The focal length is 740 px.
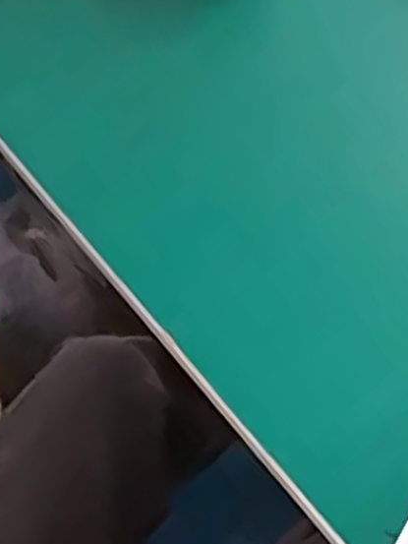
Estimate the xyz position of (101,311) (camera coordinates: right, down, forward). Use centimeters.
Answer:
(-13.4, 5.5, 100.7)

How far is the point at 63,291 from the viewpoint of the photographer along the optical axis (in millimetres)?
1009

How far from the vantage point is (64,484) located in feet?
1.67

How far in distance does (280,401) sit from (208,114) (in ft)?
0.92

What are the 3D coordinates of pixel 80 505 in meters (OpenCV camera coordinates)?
(-0.083, 0.159, 0.505)

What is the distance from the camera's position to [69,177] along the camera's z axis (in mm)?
651

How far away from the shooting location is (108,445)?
53.9 centimetres

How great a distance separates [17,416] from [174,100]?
288 millimetres

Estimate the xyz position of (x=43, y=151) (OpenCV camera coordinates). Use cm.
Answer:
(-12.7, -9.5, 62.2)

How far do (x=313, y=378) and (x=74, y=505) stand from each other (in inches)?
10.70

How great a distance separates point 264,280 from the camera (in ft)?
2.41

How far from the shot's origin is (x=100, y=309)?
1008mm

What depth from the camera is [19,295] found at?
1075 mm

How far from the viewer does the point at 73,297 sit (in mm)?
1010

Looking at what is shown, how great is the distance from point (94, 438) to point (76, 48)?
0.899 feet

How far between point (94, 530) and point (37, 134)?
0.30m

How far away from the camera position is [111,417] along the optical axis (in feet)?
1.81

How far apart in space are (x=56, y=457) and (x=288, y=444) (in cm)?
26.6
